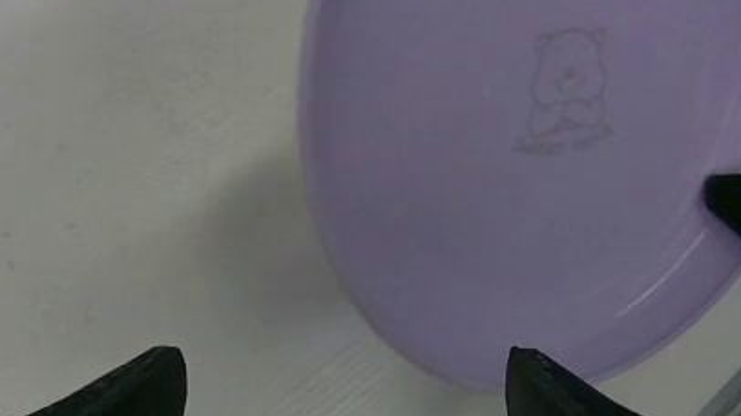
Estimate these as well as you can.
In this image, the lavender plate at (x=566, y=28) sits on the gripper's right.
